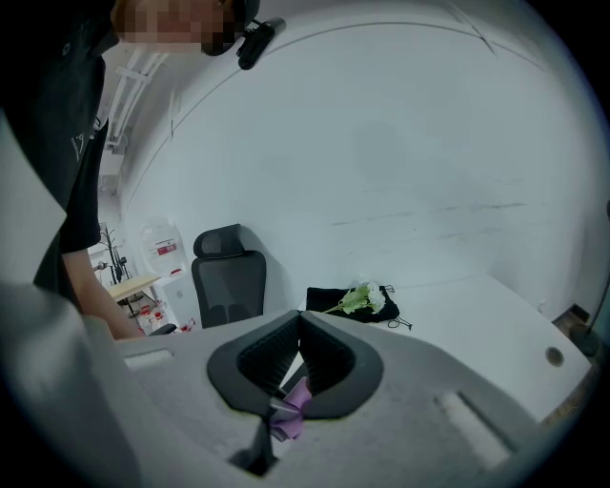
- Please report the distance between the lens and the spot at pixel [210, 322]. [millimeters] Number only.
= 782
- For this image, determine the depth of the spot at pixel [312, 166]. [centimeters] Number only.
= 56.3
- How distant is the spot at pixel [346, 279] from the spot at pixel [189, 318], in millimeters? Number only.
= 1330
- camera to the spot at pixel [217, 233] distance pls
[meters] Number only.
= 0.733
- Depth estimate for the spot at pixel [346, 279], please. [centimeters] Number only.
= 61.7
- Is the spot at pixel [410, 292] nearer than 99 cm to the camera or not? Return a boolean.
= True
